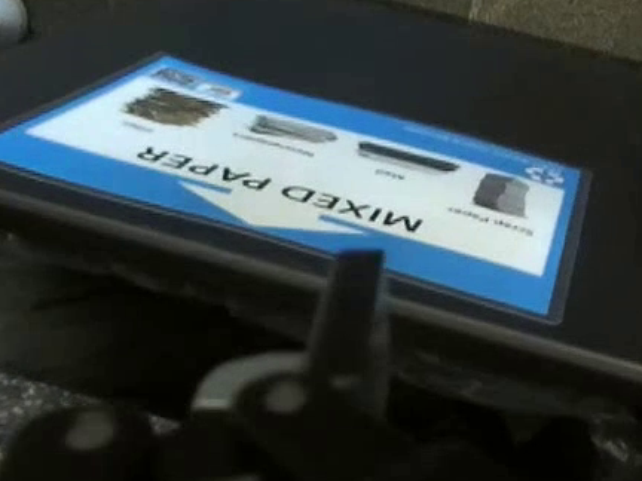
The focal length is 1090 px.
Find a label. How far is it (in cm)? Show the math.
Position in the image: (189, 141)
Opposite edges: (65, 104), (567, 245)
Apparent size = √((567 − 65)² + (245 − 104)²) = 521 px
Actual size ≈ 27.6 cm
Distance = focal length × actual size / apparent size = 1090 × 27.6 / 521 = 57.7 cm
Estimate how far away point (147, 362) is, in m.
0.631
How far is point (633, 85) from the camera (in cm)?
96.0
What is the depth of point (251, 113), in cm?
64.0
